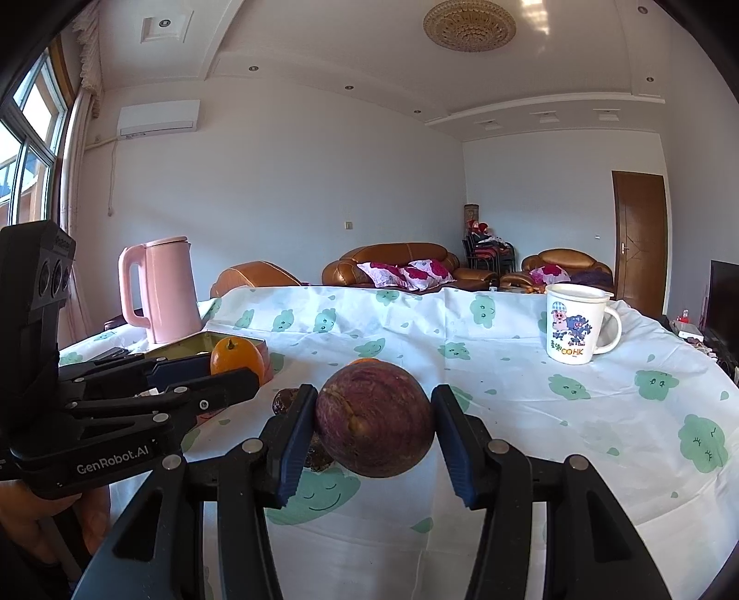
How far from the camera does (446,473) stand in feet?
0.57

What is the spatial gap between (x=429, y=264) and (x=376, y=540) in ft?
10.90

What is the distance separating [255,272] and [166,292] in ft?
3.63

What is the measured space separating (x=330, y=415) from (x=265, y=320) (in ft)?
1.64

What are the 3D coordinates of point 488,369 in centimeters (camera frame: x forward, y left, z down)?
(32.6, -14.3, 6.4)

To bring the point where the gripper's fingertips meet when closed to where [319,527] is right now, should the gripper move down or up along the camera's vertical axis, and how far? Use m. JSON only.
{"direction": "down", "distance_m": 0.090}

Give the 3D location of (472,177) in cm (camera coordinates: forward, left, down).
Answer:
(434.4, -175.3, -247.2)

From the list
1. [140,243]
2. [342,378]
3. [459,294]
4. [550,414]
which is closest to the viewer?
[342,378]

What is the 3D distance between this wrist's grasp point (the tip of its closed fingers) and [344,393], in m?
0.03

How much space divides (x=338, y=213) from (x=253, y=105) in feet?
5.21

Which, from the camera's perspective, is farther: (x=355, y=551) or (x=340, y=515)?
(x=340, y=515)

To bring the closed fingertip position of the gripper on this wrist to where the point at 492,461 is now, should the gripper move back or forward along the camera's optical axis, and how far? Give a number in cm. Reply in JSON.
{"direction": "back", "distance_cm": 6.1}

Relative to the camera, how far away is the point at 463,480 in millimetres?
70

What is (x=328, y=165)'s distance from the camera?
2.82 meters

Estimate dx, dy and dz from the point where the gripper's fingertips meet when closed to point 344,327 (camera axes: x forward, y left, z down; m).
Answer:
(0.376, 0.052, -0.020)

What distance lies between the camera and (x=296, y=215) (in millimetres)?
2705

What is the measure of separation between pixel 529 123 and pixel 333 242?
3456 mm

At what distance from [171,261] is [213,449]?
45.0 centimetres

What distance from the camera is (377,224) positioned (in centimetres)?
338.9

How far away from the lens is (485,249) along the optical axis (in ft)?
12.93

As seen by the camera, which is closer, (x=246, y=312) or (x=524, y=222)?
(x=246, y=312)

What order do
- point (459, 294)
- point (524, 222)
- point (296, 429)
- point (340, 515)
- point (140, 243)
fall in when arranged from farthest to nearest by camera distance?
1. point (524, 222)
2. point (140, 243)
3. point (459, 294)
4. point (340, 515)
5. point (296, 429)

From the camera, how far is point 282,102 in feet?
7.46

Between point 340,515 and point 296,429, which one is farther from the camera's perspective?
point 340,515

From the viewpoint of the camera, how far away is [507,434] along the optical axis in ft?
0.68

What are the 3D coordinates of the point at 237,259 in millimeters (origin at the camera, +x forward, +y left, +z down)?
(2387, 1264, -545)

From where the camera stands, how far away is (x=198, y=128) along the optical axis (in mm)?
1823
